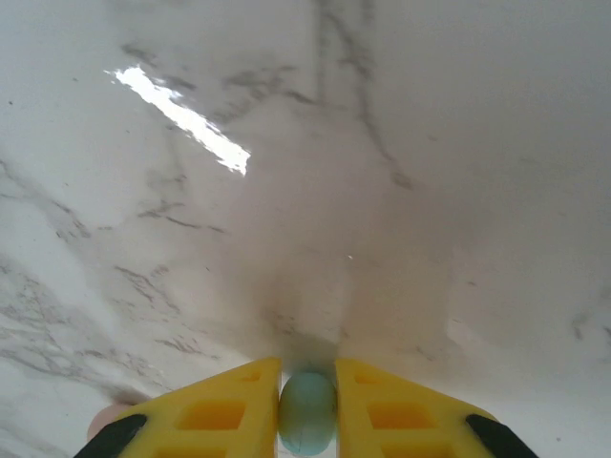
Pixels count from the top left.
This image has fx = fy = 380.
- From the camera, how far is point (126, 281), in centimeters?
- I'd estimate 8.8 centimeters.
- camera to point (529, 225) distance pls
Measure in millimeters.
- I'd say 66 millimeters.
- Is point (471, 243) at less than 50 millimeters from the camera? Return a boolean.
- False
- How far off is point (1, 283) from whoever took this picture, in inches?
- Approximately 3.7 inches.
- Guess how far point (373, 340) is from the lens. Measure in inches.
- That's 3.4 inches.
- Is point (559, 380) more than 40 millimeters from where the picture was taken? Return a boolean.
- True
